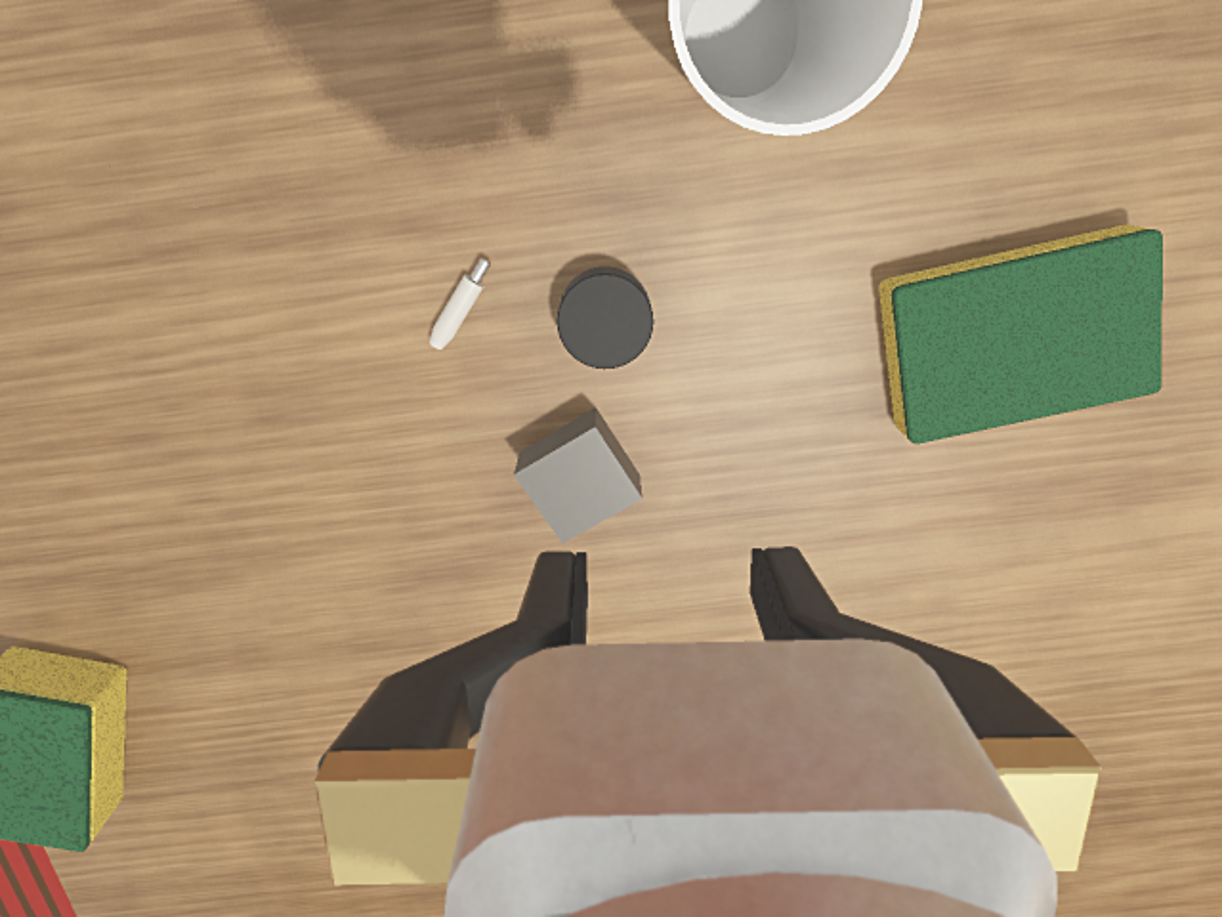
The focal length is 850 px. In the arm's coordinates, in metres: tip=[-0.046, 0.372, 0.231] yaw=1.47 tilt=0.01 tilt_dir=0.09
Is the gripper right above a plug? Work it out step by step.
Plug: pixel (459, 306)
Spot straight below the gripper: (631, 316)
Error right in the image ≈ -0.076 m
Error up in the image ≈ 0.003 m
Image right, in the arm's axes = (cos(yaw), sin(yaw)) = (cos(1.47), sin(1.47)) = (0.101, 0.995)
Image up, in the arm's axes = (-sin(yaw), cos(yaw)) = (-0.995, 0.101)
Move = error right · image right + error up · image up = -0.076 · (0.101, 0.995) + 0.003 · (-0.995, 0.101) = (-0.011, -0.075) m
Goal = tip + move = (-0.046, 0.372) + (-0.011, -0.075) = (-0.057, 0.297) m
Distance to move = √((-0.011)² + (-0.075)²) = 0.076 m
Lined up (within 0.02 m)? 0.076 ≥ 0.02, so no
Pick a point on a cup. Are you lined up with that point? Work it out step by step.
Cup: pixel (791, 56)
Spot straight below the gripper: (631, 316)
Error right in the image ≈ 0.068 m
Error up in the image ≈ 0.101 m
Image right, in the arm's axes = (cos(yaw), sin(yaw)) = (cos(1.47), sin(1.47)) = (0.101, 0.995)
Image up, in the arm's axes = (-sin(yaw), cos(yaw)) = (-0.995, 0.101)
Move = error right · image right + error up · image up = 0.068 · (0.101, 0.995) + 0.101 · (-0.995, 0.101) = (-0.094, 0.078) m
Goal = tip + move = (-0.046, 0.372) + (-0.094, 0.078) = (-0.140, 0.450) m
Distance to move = √((-0.094)² + 0.078²) = 0.122 m
Lined up (within 0.02 m)? 0.122 ≥ 0.02, so no
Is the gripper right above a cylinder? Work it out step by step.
Cylinder: pixel (606, 318)
Spot straight below the gripper: (631, 316)
Error right in the image ≈ -0.011 m
Error up in the image ≈ -0.001 m
Image right, in the arm's axes = (cos(yaw), sin(yaw)) = (cos(1.47), sin(1.47)) = (0.101, 0.995)
Image up, in the arm's axes = (-sin(yaw), cos(yaw)) = (-0.995, 0.101)
Move = error right · image right + error up · image up = -0.011 · (0.101, 0.995) + (-0.001) · (-0.995, 0.101) = (0.000, -0.011) m
Goal = tip + move = (-0.046, 0.372) + (0.000, -0.011) = (-0.046, 0.361) m
Distance to move = √(0.000² + (-0.011)²) = 0.011 m
Lined up (within 0.02 m)? 0.011 < 0.02, so yes
